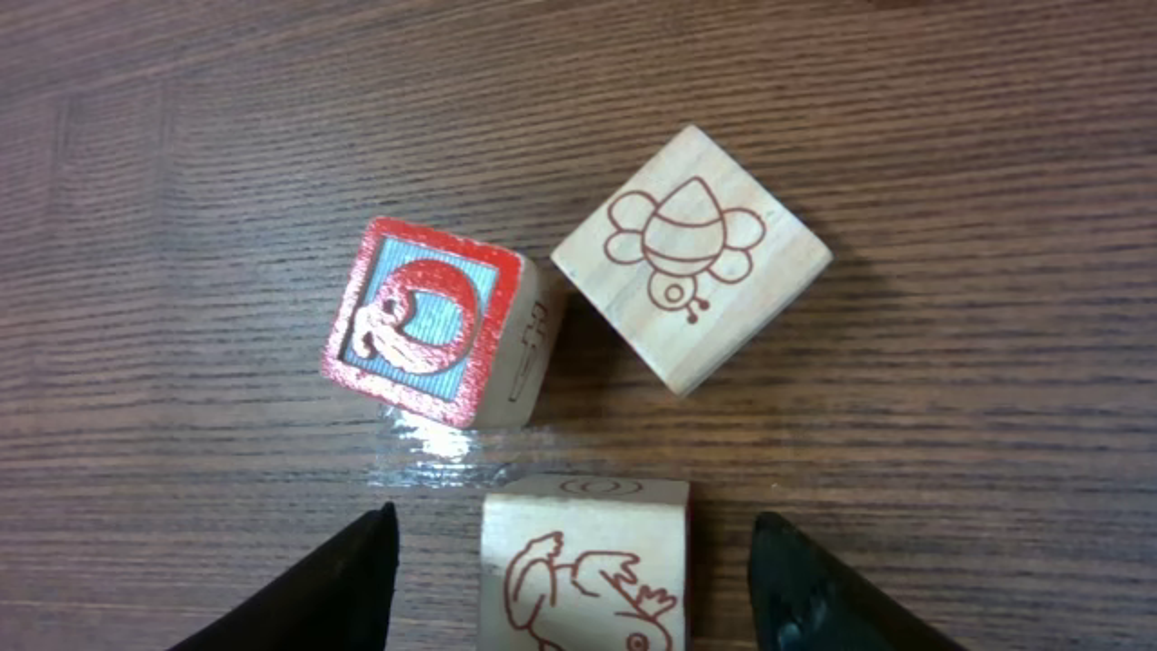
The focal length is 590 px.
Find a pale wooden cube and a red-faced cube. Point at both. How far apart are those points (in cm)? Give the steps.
Pale wooden cube: at (693, 255), depth ≈ 8.7 cm
Red-faced cube: at (440, 344), depth ≈ 9.5 cm
Gap in the image plane ≈ 4.1 cm
Depth gap = 9.5 - 8.7 = 0.8 cm
Distance = √(gap in the image plane² + depth gap²) = √(4.1² + 0.8²) = 4.2 cm
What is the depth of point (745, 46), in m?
0.12
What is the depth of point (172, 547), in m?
0.14
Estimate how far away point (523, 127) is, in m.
0.13
